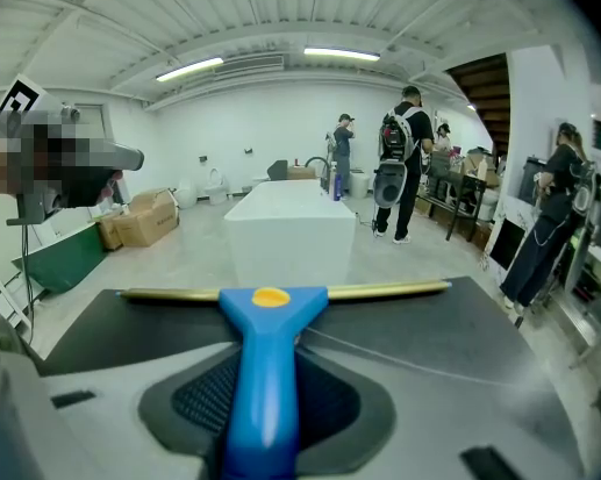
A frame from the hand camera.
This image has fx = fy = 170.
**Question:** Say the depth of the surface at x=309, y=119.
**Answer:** The estimated depth of the surface at x=309, y=119 from the camera is 131.5 in.

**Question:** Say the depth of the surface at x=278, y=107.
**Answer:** The estimated depth of the surface at x=278, y=107 from the camera is 125.4 in.

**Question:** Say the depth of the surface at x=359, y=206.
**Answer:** The estimated depth of the surface at x=359, y=206 from the camera is 120.0 in.

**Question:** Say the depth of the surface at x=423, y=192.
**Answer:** The estimated depth of the surface at x=423, y=192 from the camera is 111.0 in.

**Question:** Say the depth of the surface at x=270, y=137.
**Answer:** The estimated depth of the surface at x=270, y=137 from the camera is 136.1 in.

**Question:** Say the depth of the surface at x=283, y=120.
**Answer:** The estimated depth of the surface at x=283, y=120 from the camera is 130.4 in.

